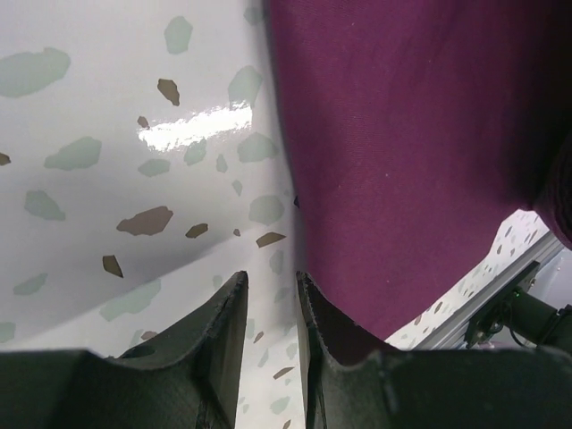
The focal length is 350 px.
Which is more close to camera, the spot at pixel (398,368) or the spot at pixel (114,202)? Tell me briefly. Answer: The spot at pixel (398,368) is closer.
Is the spot at pixel (525,339) more remote from the camera than the spot at pixel (286,117)? Yes or no? Answer: yes
In this picture, how far from the camera is the spot at pixel (520,364)? Roughly is fine. Tell me briefly. Answer: 3 centimetres.
Can you tell how far the spot at pixel (550,374) is from the camera? Roughly is fine. Tell me briefly. Answer: That's 3 centimetres.
Given 60 centimetres, is the spot at pixel (446,335) nearer the camera than that? Yes or no? Answer: yes
In the actual world, the spot at pixel (286,117) is how far from the spot at pixel (114,202)? Roughly is fine. Tell me briefly. Answer: 8 centimetres or so.
How far is the spot at pixel (520,364) located from the spot at pixel (446,335)? Roughly is fine. Tell me briefly. Answer: They're about 49 centimetres apart.
